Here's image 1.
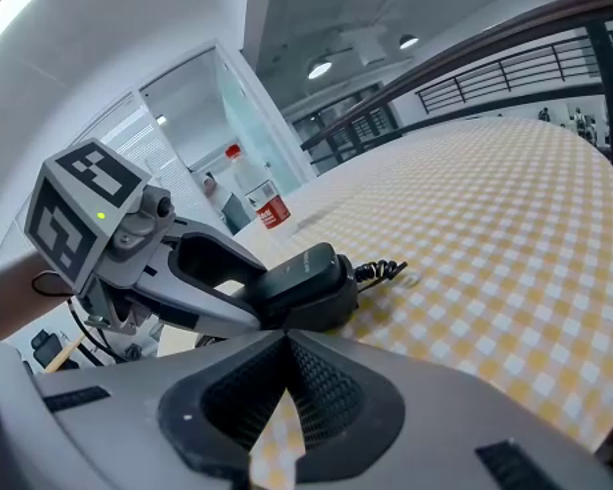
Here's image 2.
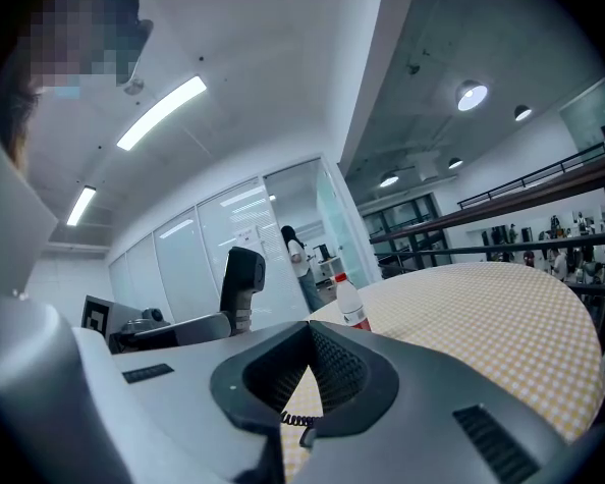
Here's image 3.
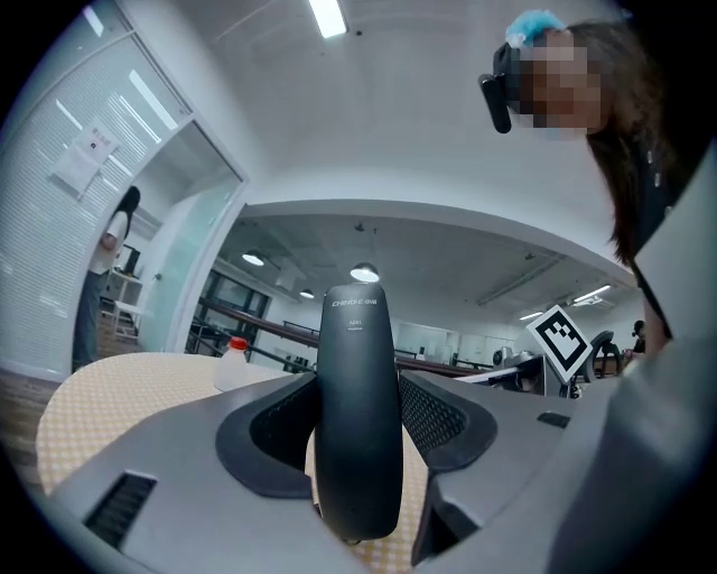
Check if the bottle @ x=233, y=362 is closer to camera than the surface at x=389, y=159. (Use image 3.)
Yep.
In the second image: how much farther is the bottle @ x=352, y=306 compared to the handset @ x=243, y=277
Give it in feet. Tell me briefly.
By about 0.7 ft.
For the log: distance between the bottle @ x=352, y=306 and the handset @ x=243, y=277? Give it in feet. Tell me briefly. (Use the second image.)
Straight line: 1.0 ft.
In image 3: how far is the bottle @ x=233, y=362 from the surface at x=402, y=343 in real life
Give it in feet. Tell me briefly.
About 21.3 ft apart.
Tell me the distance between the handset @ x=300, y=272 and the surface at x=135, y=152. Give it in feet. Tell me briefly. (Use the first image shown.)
Somewhere around 7.1 ft.
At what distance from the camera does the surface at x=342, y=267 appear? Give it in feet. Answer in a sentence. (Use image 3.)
It's 18.1 ft away.
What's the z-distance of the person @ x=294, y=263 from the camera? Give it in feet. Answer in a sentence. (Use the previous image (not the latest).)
It's 6.5 ft away.
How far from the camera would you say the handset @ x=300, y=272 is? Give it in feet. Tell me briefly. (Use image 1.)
Looks like 0.5 ft.
